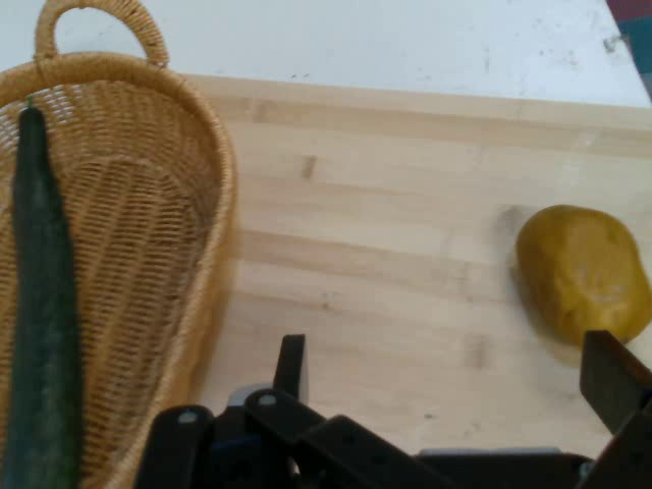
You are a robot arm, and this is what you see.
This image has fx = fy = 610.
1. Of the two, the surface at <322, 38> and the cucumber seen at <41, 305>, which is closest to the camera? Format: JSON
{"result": "cucumber seen at <41, 305>"}
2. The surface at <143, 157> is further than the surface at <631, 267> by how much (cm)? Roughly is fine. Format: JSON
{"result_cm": 14}
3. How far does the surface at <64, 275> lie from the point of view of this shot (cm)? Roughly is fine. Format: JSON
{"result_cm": 39}
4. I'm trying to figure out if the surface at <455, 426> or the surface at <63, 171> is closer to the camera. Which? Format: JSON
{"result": "surface at <455, 426>"}
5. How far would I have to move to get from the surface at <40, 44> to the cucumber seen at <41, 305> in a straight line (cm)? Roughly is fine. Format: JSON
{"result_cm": 20}
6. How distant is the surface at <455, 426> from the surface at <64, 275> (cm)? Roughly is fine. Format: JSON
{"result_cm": 26}
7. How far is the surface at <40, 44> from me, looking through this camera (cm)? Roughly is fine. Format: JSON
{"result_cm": 45}
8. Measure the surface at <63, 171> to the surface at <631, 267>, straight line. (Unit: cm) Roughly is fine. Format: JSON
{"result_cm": 41}
